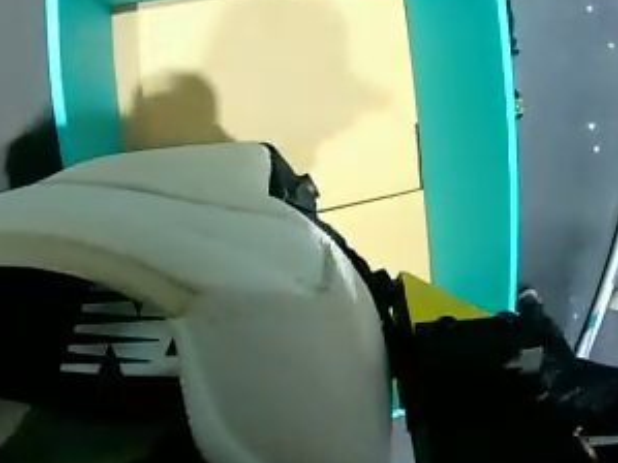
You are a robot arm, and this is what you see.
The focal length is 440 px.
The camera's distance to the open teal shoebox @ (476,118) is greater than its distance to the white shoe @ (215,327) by 0.245 metres.
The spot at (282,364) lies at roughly 0.070 metres from the camera.
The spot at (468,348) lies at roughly 0.079 metres from the camera.
